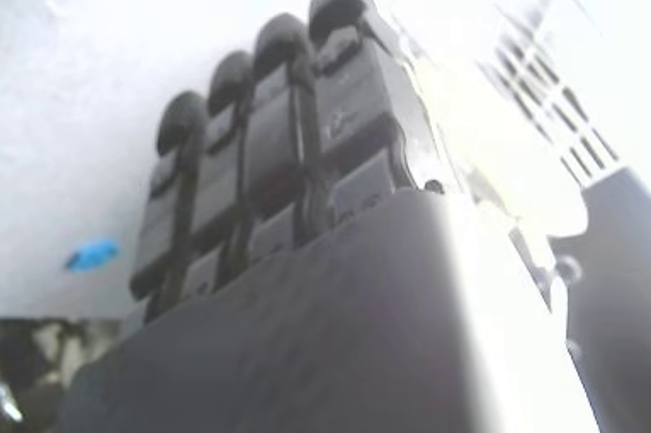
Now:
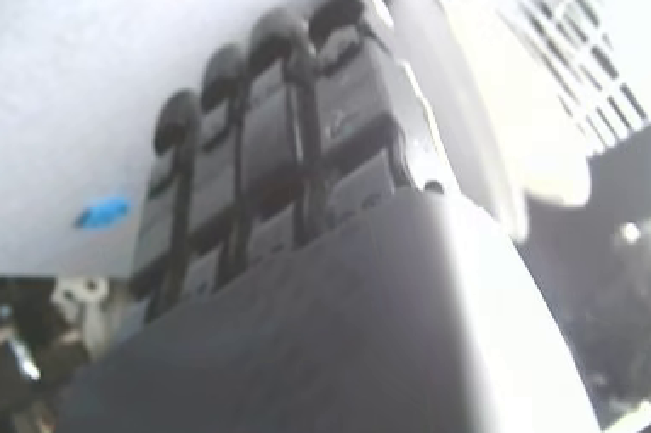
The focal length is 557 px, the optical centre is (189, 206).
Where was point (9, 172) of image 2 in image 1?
[3, 218]
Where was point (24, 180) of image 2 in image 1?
[17, 226]
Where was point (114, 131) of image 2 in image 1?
[105, 179]
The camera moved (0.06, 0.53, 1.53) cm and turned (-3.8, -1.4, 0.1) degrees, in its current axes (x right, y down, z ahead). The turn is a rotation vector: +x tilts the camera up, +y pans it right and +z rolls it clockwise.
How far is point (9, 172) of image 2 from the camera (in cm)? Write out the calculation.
Match in image 1: (3, 218)
Lens distortion: small
With the camera's turn undone = (3, 218) rotated by (3.8, 1.4, -0.1) degrees = (18, 181)
Disparity in x = 18 - 9 = 9 px, too small to triangulate
Estimated depth ≈ 36.3 cm
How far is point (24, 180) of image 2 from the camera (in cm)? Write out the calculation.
Match in image 1: (17, 226)
Lens distortion: small
With the camera's turn undone = (17, 226) rotated by (3.8, 1.4, -0.1) degrees = (32, 189)
Disparity in y = 189 - 180 = 9 px, too small to triangulate
Estimated depth ≈ 38.4 cm
